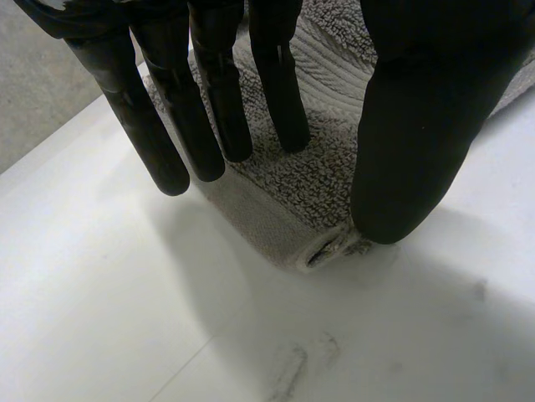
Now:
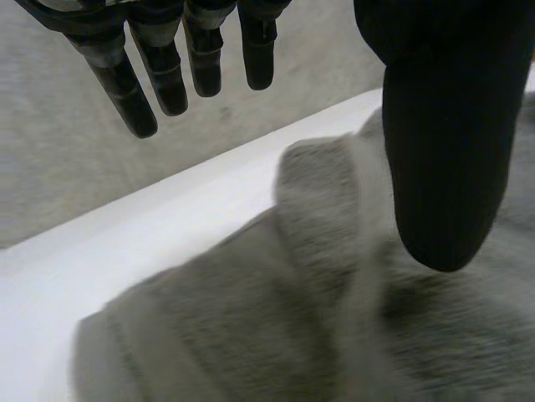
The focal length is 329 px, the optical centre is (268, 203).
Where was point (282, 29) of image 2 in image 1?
out of view
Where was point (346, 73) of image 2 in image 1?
out of view
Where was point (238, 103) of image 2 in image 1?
out of view
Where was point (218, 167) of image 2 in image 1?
out of view
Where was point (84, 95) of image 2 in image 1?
out of view
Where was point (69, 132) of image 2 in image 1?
out of view
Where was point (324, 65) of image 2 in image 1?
out of view
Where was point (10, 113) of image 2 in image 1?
out of view
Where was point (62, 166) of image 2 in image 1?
out of view
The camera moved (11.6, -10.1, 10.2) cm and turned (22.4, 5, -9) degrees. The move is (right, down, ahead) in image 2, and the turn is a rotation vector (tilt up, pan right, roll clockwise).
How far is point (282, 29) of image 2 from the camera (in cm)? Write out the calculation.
Same point in image 1: out of view, so can't triangulate
Estimated depth ≈ 69.2 cm
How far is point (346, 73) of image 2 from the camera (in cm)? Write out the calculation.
Same point in image 1: out of view, so can't triangulate
Estimated depth ≈ 81.5 cm
